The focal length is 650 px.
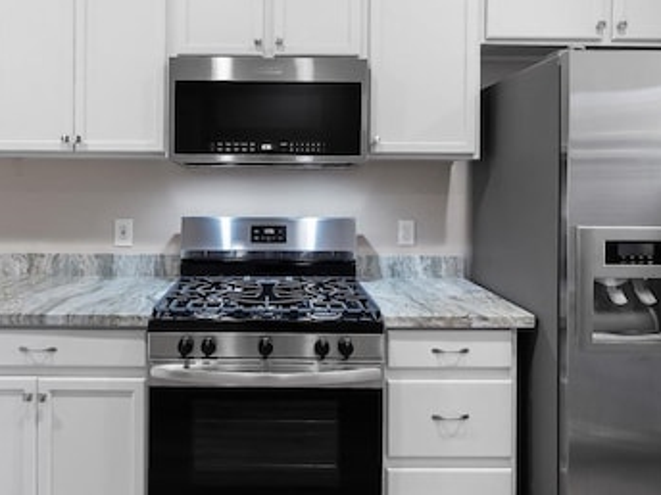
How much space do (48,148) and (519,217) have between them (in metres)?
1.79

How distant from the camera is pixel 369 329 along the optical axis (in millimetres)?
2131

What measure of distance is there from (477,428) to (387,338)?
423 mm

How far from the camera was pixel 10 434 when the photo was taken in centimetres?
210

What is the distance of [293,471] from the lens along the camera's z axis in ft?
7.01

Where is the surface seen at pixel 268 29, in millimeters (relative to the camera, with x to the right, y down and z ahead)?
(-246, -853, 2466)

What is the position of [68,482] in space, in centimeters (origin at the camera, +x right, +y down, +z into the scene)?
(-86, 77, 214)

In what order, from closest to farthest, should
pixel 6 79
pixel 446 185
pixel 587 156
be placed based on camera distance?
1. pixel 587 156
2. pixel 6 79
3. pixel 446 185

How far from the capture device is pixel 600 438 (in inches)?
82.0

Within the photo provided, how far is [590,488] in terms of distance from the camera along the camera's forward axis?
2.10 metres

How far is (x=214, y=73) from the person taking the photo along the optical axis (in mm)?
2380

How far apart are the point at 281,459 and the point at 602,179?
130 centimetres

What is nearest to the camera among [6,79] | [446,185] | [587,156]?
[587,156]

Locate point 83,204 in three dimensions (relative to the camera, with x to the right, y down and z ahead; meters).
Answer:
(-1.11, -0.19, 2.83)

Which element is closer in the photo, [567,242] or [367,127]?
[567,242]

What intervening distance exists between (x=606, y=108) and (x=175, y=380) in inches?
60.9

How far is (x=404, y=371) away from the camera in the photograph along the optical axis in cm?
223

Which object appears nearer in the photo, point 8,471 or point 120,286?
point 8,471

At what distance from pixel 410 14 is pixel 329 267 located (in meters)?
1.09

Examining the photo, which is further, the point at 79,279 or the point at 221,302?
the point at 79,279

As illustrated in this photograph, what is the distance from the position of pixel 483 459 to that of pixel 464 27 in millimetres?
1580

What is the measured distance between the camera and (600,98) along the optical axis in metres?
1.97

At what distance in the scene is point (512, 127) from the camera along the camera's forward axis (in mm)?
2411
